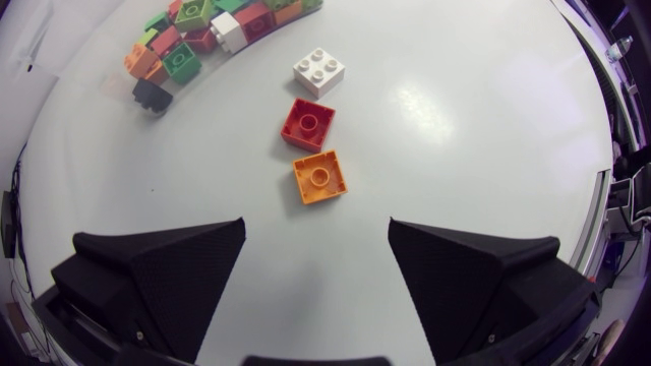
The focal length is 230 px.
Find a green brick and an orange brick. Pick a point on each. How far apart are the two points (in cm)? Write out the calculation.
Green brick: at (181, 64), depth ≈ 16.3 cm
Orange brick: at (317, 171), depth ≈ 16.2 cm
Gap in the image plane ≈ 15.1 cm
Depth gap = 16.3 - 16.2 = 0.1 cm
Distance = sqrt(gap in the image plane^2 + depth gap^2) = sqrt(15.1^2 + 0.1^2) = 15.1 cm
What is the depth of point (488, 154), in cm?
18.1
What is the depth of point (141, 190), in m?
0.182
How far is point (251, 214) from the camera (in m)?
0.177
